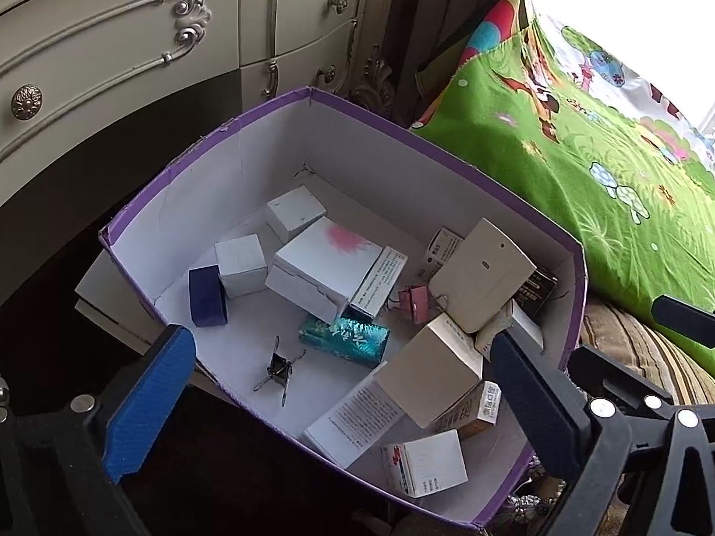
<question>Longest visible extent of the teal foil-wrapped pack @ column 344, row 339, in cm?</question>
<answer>6.9 cm.</answer>
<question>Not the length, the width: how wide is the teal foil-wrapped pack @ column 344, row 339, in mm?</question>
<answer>37 mm.</answer>
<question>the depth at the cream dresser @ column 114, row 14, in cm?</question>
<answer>21.2 cm.</answer>
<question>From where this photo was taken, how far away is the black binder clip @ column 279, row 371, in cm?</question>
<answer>26.2 cm.</answer>
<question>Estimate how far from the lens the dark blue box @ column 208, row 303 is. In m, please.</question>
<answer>0.279 m.</answer>
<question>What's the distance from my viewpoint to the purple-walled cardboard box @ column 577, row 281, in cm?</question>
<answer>24.4 cm.</answer>
